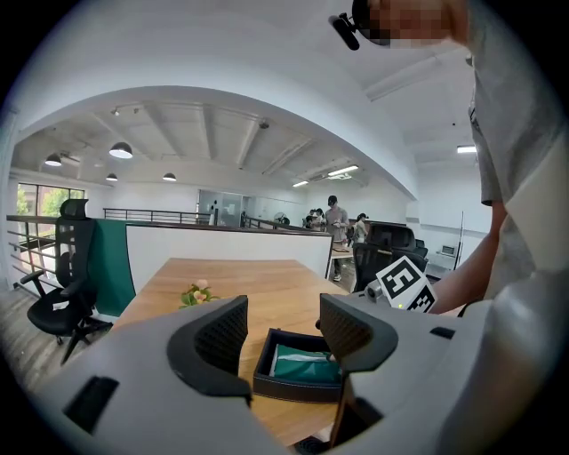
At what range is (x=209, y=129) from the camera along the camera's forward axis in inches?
132.49

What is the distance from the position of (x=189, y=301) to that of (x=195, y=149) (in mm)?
6296

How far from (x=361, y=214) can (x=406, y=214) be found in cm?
138.6

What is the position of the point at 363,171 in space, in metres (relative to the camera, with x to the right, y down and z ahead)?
(2.868, -2.037, 4.227)

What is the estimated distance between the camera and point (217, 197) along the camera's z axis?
18.932 feet

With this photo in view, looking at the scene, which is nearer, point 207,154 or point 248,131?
point 248,131

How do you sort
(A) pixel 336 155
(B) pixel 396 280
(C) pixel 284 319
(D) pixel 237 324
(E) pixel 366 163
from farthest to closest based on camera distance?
1. (A) pixel 336 155
2. (E) pixel 366 163
3. (C) pixel 284 319
4. (B) pixel 396 280
5. (D) pixel 237 324

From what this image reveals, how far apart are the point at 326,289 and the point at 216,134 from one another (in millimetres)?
5282

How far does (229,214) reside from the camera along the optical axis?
6.007 metres

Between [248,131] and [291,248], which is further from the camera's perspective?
[248,131]

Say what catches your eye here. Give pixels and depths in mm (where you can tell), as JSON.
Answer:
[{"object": "box", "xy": [299, 391]}, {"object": "low partition", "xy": [223, 250], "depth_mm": 957}]

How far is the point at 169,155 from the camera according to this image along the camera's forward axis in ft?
13.476

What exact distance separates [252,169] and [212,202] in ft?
7.725

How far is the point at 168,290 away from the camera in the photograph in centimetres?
44.9

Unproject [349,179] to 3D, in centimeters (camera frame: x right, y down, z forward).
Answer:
(257.0, -188.2, 474.6)

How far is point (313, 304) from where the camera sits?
21.54 inches

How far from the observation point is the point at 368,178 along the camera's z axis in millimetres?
4237

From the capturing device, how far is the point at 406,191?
2.471m
